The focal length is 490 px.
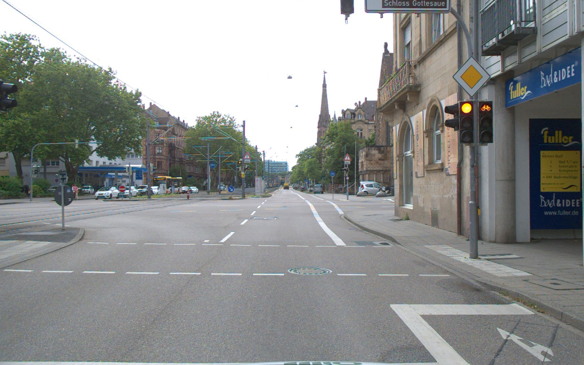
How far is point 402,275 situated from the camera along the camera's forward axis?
8.15 meters

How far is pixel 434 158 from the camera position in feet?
54.9

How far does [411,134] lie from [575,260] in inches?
442

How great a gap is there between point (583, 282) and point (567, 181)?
599cm

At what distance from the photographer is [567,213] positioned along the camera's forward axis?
12.4 meters

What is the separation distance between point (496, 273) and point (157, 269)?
5.72 m

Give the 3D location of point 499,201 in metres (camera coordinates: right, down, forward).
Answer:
(5.05, 0.53, 12.20)

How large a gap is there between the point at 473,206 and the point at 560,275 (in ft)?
16.7

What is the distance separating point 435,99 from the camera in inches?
629

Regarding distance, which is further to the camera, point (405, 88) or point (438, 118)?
point (405, 88)

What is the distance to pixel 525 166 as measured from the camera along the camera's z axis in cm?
1230

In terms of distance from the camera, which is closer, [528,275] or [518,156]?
[528,275]

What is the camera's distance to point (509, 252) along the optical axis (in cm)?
1067

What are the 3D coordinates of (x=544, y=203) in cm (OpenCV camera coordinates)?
(623, 56, 1237)

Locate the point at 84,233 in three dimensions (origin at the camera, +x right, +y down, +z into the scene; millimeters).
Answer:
(-5955, 1439, 13760)

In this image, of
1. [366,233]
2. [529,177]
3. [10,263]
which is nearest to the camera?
[10,263]

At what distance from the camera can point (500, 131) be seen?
1221cm

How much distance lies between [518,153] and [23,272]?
11.1 metres

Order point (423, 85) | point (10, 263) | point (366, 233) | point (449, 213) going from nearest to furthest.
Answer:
1. point (10, 263)
2. point (449, 213)
3. point (366, 233)
4. point (423, 85)

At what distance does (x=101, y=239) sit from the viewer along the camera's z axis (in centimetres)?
1284

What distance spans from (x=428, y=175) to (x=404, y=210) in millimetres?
3648

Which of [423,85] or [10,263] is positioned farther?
[423,85]

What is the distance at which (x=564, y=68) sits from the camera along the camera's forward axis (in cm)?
959
